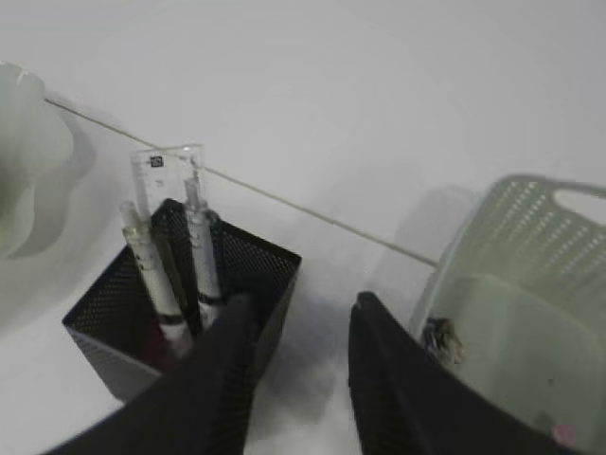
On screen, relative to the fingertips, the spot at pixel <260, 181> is higher.
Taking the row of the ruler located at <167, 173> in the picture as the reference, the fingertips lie below it.
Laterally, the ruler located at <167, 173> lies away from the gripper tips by 0.057 m to the left.
